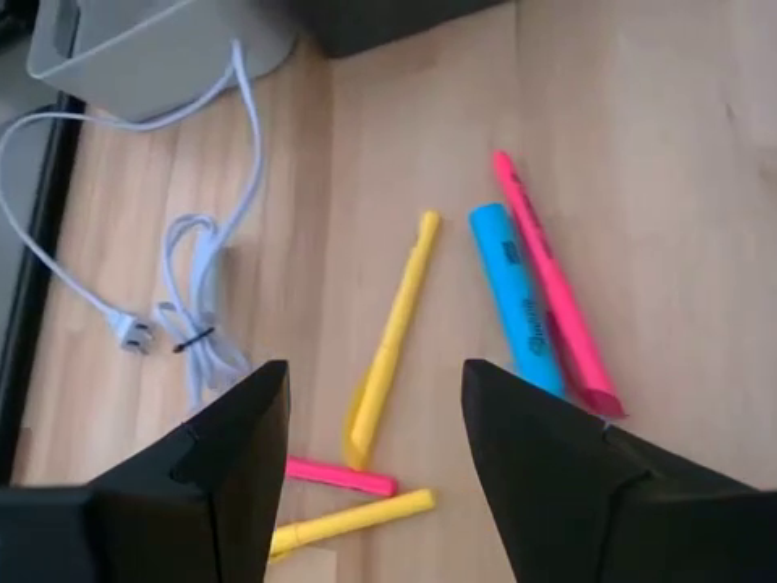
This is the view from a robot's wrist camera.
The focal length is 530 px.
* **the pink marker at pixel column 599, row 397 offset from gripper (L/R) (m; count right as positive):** +0.10
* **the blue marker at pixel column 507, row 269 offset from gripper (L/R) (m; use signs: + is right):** +0.07
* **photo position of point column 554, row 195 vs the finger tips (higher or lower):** higher
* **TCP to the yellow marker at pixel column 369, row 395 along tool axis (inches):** 5
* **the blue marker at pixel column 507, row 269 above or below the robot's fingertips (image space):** above
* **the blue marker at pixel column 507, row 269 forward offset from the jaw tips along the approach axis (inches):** 5
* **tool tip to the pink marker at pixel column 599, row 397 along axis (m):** 0.09
